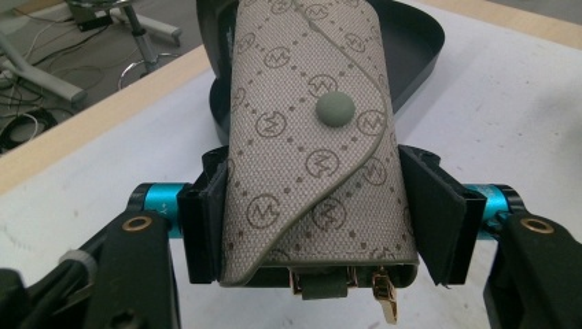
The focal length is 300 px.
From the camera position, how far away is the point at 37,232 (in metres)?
0.220

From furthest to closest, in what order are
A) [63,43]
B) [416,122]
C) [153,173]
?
[63,43]
[416,122]
[153,173]

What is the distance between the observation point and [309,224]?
0.232 ft

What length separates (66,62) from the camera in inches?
57.44

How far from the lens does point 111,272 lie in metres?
0.052

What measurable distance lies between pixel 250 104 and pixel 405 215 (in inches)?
2.01

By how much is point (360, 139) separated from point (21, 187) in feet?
0.973

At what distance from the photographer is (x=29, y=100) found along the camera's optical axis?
1.266 m

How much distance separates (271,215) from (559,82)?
0.402m

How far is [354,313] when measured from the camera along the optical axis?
183mm

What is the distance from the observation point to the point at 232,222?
7.2cm

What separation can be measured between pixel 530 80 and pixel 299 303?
13.51 inches

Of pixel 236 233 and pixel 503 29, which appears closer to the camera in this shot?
pixel 236 233

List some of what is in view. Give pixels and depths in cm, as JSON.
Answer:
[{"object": "beige monogrammed key pouch", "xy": [312, 150], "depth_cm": 7.3}, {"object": "tray", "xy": [419, 47], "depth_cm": 36.1}]

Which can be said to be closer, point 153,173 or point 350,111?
point 350,111

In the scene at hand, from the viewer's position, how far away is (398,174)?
84 millimetres

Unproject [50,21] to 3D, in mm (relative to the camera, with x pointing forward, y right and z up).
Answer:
(1712, -1395, 832)

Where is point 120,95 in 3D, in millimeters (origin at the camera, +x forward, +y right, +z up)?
(346, -200, 81)
